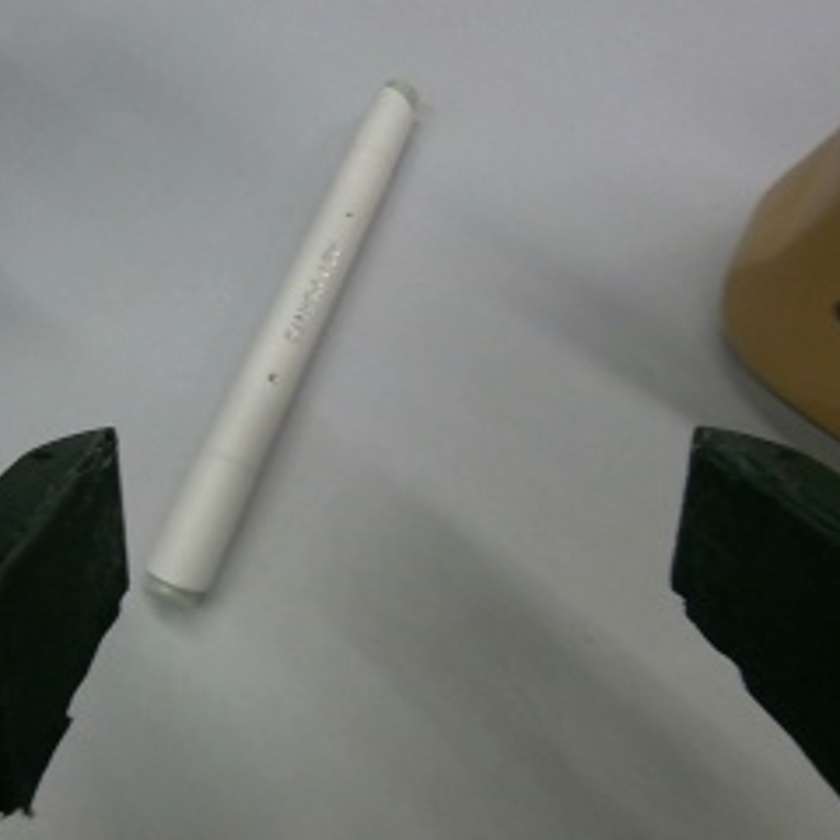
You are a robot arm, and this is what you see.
What's the distance to the white pen at x=215, y=491 from the camera position, in cm?
Answer:
Somewhere near 15.1 cm.
open gripper how much for the white pen at x=215, y=491, in cm?
Answer:
Probably around 1.2 cm.
